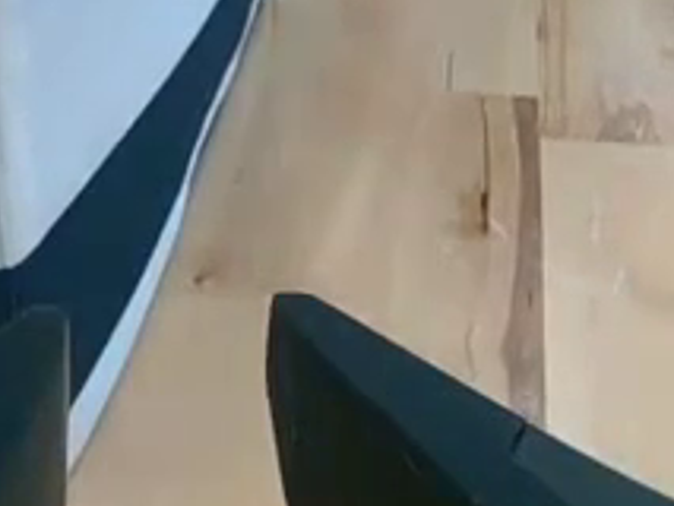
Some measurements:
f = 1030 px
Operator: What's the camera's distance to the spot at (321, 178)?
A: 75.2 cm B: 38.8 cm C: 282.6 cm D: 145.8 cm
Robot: B: 38.8 cm
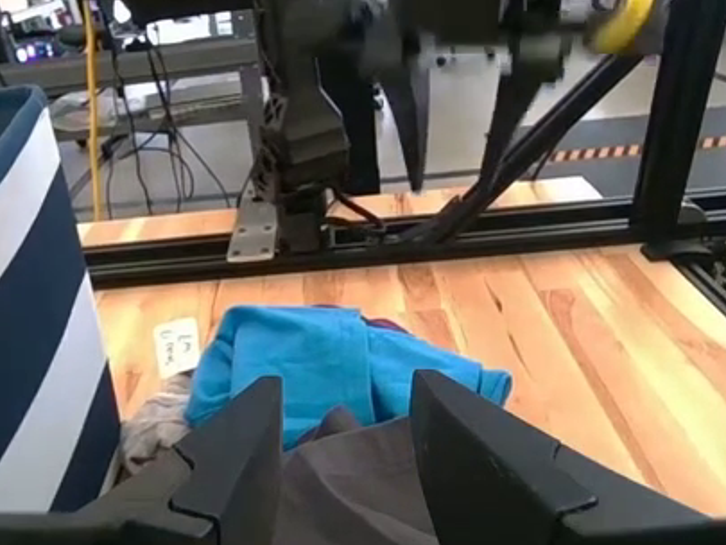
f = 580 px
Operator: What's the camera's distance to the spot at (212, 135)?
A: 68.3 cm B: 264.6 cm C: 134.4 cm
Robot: B: 264.6 cm
